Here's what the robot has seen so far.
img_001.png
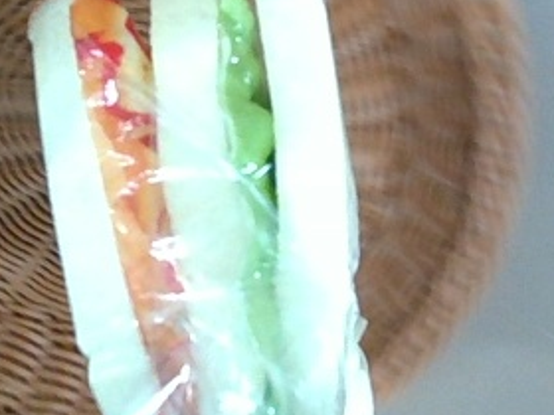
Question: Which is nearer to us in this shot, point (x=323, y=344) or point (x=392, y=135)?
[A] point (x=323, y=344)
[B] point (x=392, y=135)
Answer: [A]

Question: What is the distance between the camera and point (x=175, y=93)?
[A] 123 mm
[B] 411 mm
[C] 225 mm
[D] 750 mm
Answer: [A]

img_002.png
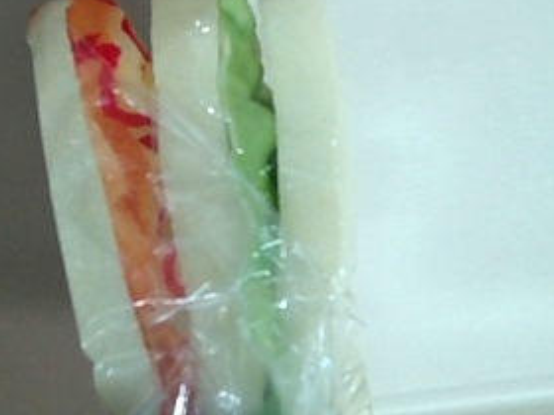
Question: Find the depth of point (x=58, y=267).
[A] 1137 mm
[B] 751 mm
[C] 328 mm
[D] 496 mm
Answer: [C]

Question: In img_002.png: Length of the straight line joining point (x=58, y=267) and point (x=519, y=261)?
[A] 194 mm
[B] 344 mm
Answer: [A]

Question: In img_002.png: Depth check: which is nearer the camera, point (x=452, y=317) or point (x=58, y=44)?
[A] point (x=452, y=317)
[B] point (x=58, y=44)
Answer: [B]

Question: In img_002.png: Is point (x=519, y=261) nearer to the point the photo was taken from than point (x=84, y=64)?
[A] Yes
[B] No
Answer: [B]

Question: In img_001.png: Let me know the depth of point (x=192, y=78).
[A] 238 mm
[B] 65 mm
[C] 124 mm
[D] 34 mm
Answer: [C]

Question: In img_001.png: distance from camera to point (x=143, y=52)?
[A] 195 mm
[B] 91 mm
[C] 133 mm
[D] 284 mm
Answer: [C]

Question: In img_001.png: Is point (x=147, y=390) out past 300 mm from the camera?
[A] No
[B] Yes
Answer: [A]

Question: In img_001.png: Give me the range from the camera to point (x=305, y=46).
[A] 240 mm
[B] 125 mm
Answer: [B]

